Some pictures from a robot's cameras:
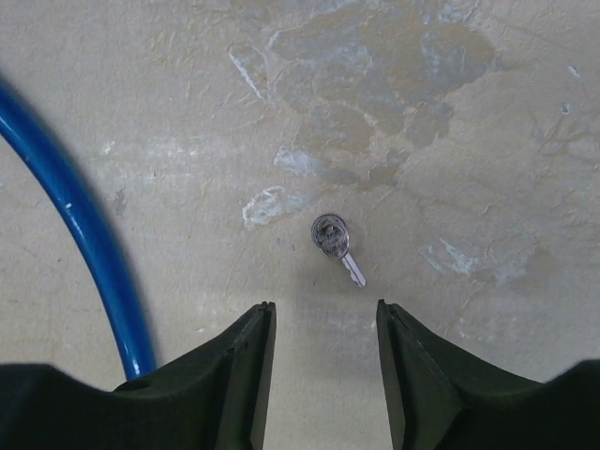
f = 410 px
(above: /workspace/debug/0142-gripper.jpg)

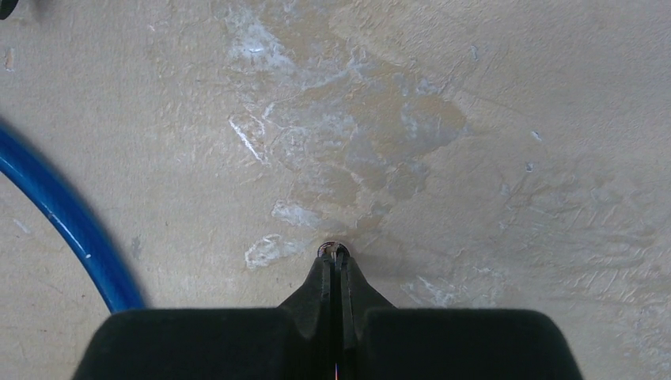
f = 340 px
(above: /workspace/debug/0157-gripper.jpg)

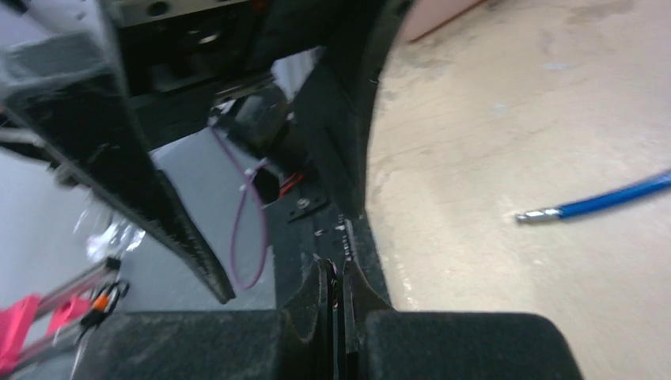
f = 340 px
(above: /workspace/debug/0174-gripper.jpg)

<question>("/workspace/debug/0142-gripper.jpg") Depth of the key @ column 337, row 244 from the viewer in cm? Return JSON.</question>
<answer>{"result_cm": 16.8}</answer>
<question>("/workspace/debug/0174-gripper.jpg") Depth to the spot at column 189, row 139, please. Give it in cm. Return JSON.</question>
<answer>{"result_cm": 77.2}</answer>
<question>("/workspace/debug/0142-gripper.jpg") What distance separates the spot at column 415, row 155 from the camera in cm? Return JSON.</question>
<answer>{"result_cm": 15.7}</answer>
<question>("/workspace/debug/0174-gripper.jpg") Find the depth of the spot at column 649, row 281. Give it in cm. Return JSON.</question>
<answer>{"result_cm": 24.5}</answer>
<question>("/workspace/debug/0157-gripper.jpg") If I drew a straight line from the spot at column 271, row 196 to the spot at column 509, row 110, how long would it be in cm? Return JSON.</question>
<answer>{"result_cm": 10.7}</answer>
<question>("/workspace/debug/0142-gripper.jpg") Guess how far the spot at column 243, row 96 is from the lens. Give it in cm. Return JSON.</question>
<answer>{"result_cm": 15.9}</answer>
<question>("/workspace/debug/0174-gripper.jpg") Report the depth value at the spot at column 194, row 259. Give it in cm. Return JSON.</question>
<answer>{"result_cm": 13.4}</answer>
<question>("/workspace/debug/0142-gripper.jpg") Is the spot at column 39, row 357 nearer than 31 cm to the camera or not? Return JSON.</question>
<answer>{"result": true}</answer>
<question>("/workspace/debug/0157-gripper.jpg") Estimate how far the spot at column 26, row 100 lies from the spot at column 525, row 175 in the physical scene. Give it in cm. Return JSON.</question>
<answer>{"result_cm": 21.6}</answer>
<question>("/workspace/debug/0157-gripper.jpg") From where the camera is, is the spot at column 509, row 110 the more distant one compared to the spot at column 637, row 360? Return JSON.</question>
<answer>{"result": false}</answer>
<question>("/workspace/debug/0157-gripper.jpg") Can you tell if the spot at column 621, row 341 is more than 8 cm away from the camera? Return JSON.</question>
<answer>{"result": true}</answer>
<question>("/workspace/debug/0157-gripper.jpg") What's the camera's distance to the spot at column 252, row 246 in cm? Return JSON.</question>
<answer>{"result_cm": 15.8}</answer>
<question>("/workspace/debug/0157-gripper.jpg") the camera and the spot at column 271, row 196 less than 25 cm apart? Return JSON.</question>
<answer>{"result": true}</answer>
